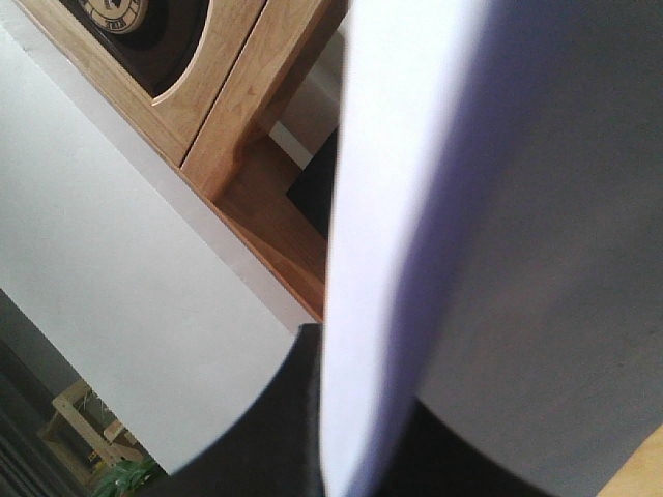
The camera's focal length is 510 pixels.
How far off is the spot at column 75, row 187 from whoever took this picture?
(A) 1922 millimeters
(B) 1032 millimeters
(C) 6669 millimeters
(D) 3580 millimeters
(B)
If I'm looking through this camera, how far away is the spot at column 503, row 52?
(A) 689 millimeters
(B) 201 millimeters
(C) 108 millimeters
(D) 372 millimeters
(C)
Estimate depth: the spot at column 177, row 439.
(A) 717 millimeters
(B) 2551 millimeters
(C) 1353 millimeters
(C)
Please give distance of the spot at column 248, row 322 from the spot at column 503, row 52.
(A) 495 millimeters
(B) 881 millimeters
(B)
For the spot at column 599, row 228 and the spot at column 291, row 335, which is farther from the camera?
(A) the spot at column 291, row 335
(B) the spot at column 599, row 228
(A)
How far apart are the spot at column 599, row 228 and the spot at column 462, row 300 in real space, point to point?
(A) 78 millimeters
(B) 37 millimeters
(A)
Please report the distance between the lens and the spot at column 248, row 322.
(A) 2038 millimeters
(B) 943 millimeters
(C) 437 millimeters
(B)
At what distance from the camera does the spot at column 462, row 300 appear?
(A) 231 millimeters
(B) 467 millimeters
(A)
